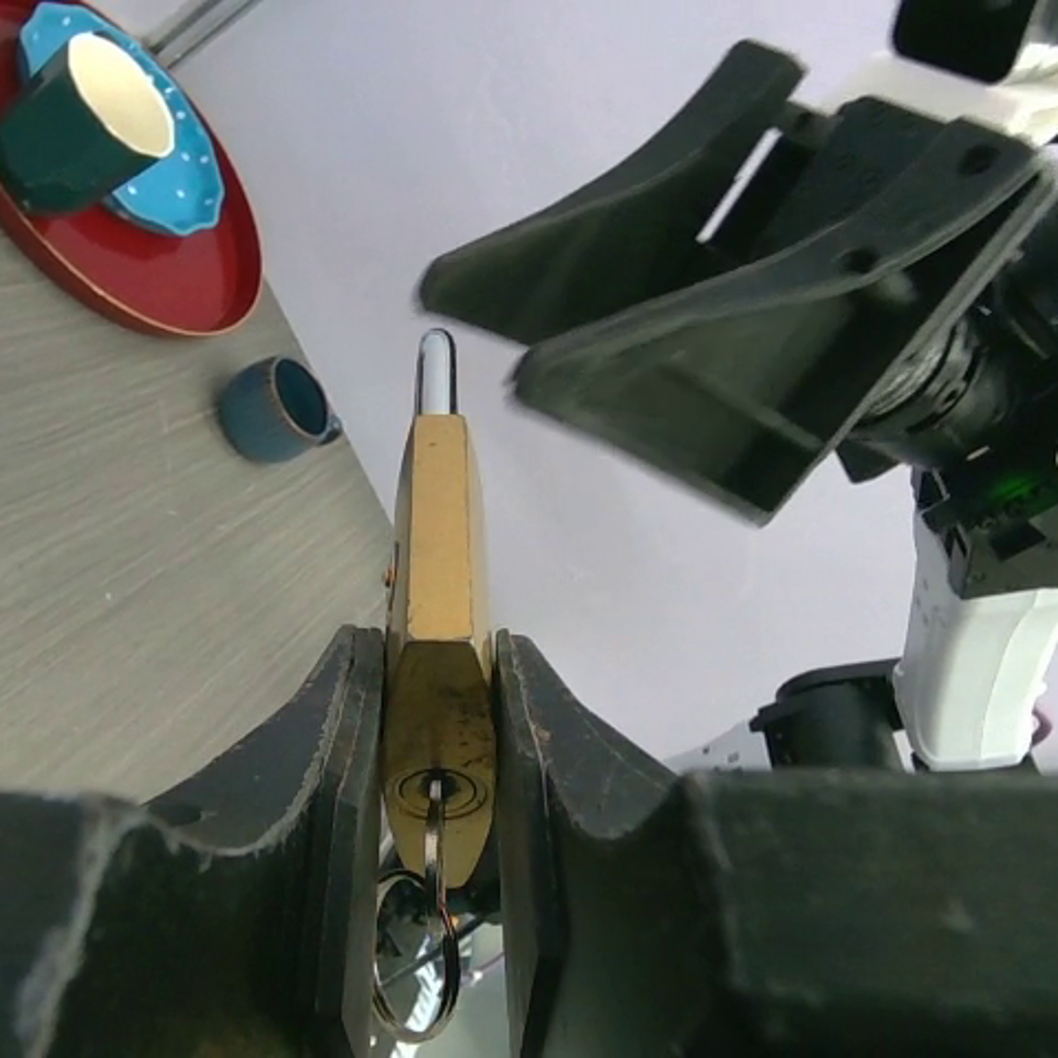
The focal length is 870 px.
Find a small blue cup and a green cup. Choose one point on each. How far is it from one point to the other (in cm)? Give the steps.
Small blue cup: at (276, 417), depth ≈ 70.2 cm
Green cup: at (87, 126), depth ≈ 54.2 cm
Gap across the image ≈ 18.5 cm
Depth gap = 70.2 − 54.2 = 16.0 cm
Total distance = √(gap across the image² + depth gap²) = √(18.5² + 16.0²) = 24.5 cm
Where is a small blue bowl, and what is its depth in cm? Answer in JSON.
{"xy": [175, 197], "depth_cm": 75.4}
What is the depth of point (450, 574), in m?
0.12
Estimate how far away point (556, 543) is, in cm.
91.2
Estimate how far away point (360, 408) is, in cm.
93.2
